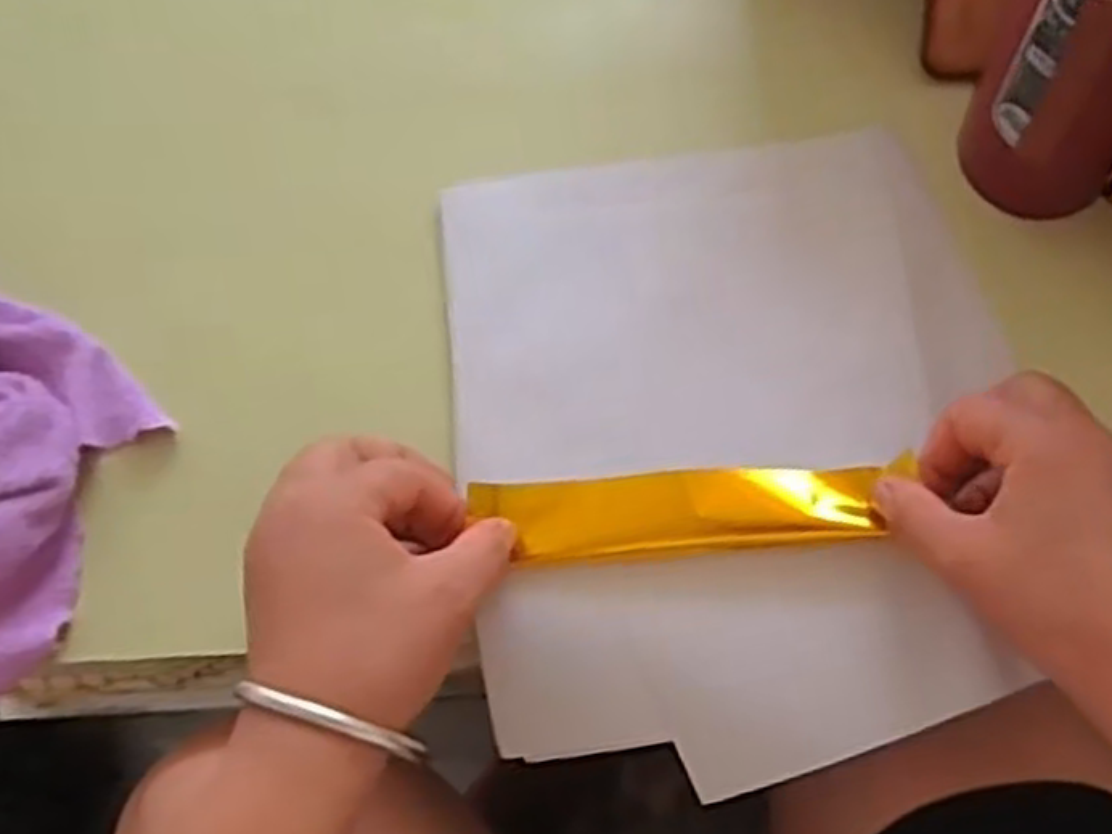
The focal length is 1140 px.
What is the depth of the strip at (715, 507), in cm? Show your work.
Endpoints: (466, 495), (908, 469)
Actual size ≈ 17.1 cm
Size in pixels = √((908 − 466)² + (495 − 469)²) = 443 px
Distance from the camera = focal length × actual size ÷ size in pixels = 1140 × 17.1 ÷ 443 = 44.0 cm
